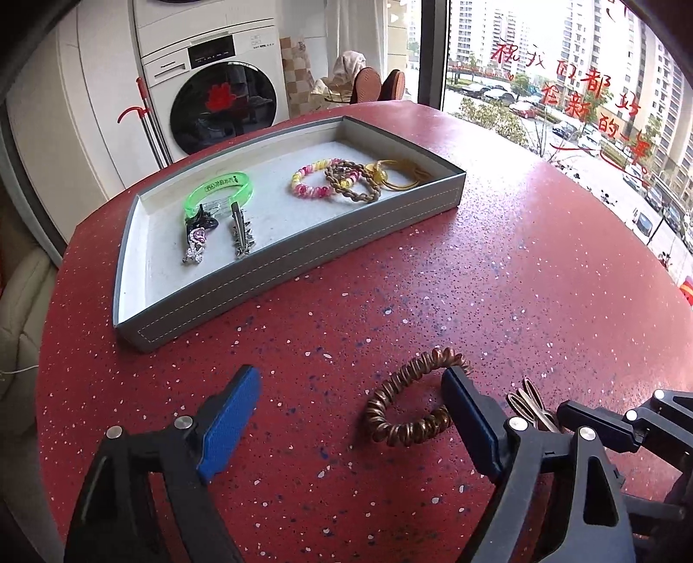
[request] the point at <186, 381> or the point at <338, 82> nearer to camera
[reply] the point at <186, 381>
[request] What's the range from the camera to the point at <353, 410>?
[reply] 0.127 meters
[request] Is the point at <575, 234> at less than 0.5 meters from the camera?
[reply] yes
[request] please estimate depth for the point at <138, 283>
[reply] 0.174 meters
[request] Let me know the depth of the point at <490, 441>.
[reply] 0.065 meters
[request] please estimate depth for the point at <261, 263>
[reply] 0.152 meters
